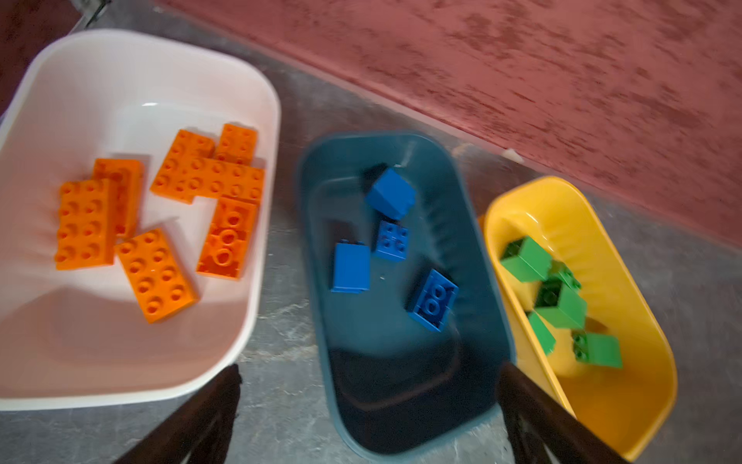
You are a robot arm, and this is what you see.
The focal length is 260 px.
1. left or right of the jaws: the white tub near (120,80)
Left.
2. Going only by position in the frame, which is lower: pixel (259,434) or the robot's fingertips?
Pixel (259,434).
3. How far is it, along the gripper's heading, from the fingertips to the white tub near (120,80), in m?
0.20 m.
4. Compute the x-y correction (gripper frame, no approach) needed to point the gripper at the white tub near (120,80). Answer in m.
0.21 m to the left / 0.09 m up.
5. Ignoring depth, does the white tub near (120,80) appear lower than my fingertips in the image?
No.
